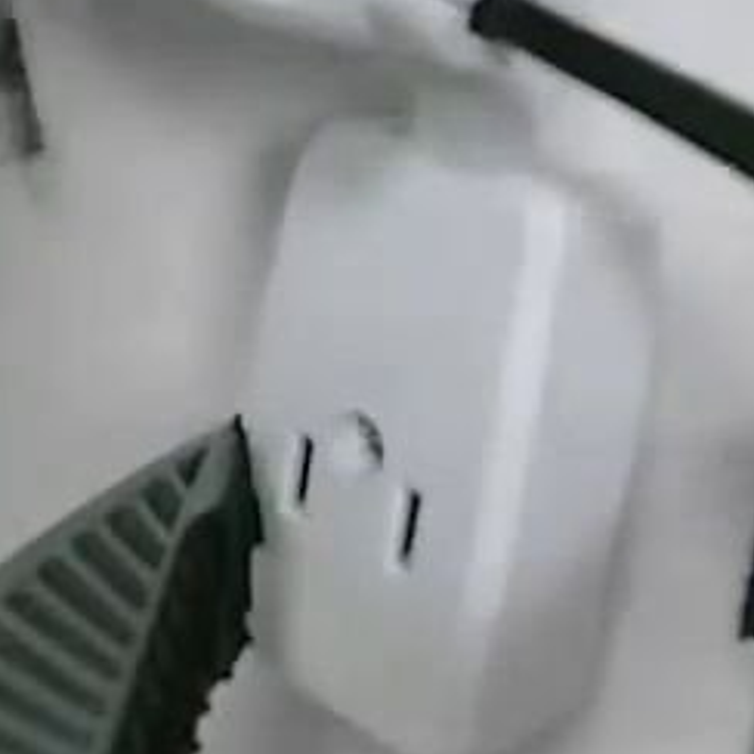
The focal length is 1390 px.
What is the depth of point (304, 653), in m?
0.142
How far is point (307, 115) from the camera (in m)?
0.159
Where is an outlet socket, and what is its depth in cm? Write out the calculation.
Position in the image: (437, 375)
Edge pixels: (378, 743), (492, 154)
Span in the image = sqrt((492 - 378)**2 + (743 - 154)**2) = 600 px
Actual span ~ 5.8 cm
Depth = focal length * actual span / span in the image = 1390 * 5.8 / 600 = 13.4 cm
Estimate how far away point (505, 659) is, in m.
0.132
